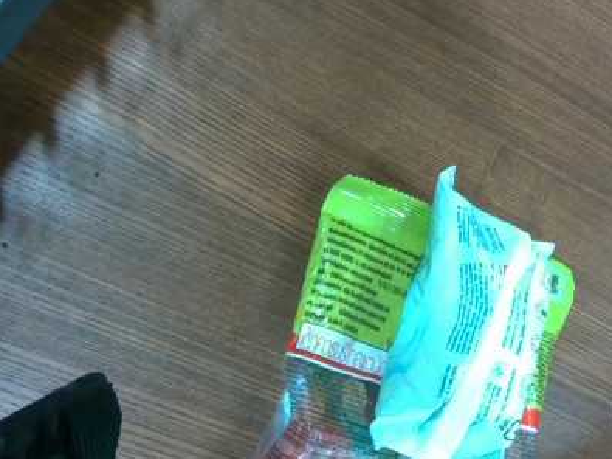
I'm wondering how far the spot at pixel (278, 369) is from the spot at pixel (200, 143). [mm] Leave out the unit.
109
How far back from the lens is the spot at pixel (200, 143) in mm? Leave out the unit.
240
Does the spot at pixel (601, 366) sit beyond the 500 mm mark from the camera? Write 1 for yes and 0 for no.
0
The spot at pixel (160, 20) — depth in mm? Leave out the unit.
247
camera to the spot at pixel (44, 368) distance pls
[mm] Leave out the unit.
216
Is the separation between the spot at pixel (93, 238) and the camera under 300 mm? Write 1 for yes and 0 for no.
1
